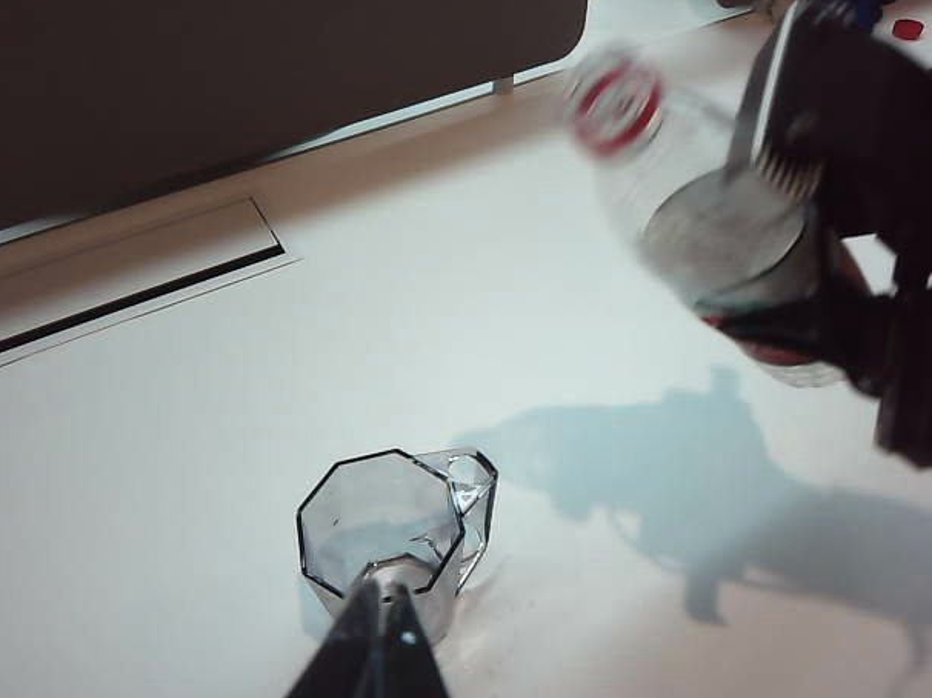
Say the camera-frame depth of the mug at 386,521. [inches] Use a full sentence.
The scene depth at the mug at 386,521 is 15.4 inches.
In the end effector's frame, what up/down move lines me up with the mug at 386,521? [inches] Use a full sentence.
In the gripper's frame, the vertical correction needed to align with the mug at 386,521 is 8.0 inches down.
